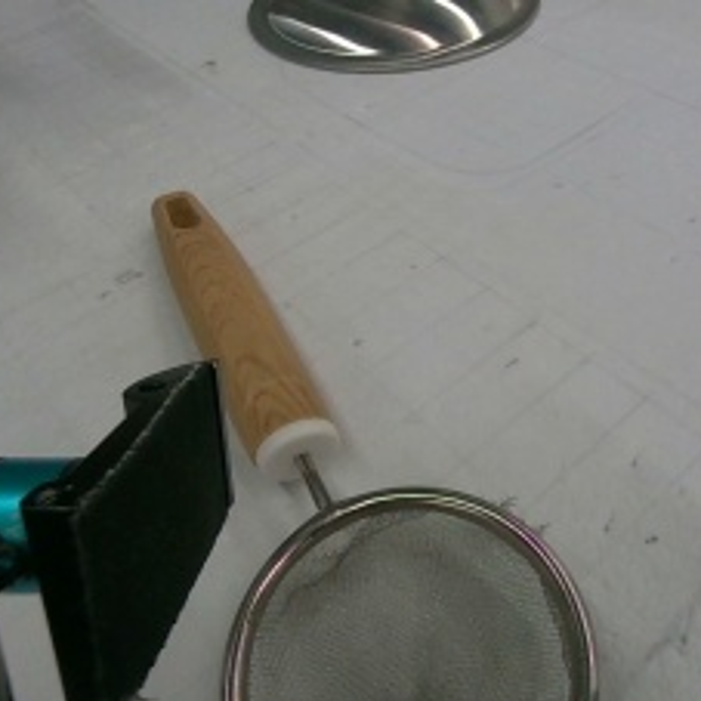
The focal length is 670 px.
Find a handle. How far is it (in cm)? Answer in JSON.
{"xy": [285, 427], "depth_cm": 15.2}
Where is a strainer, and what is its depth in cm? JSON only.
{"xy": [412, 637], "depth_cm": 14.0}
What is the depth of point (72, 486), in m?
0.07
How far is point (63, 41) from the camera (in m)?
0.34
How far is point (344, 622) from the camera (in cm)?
14.3
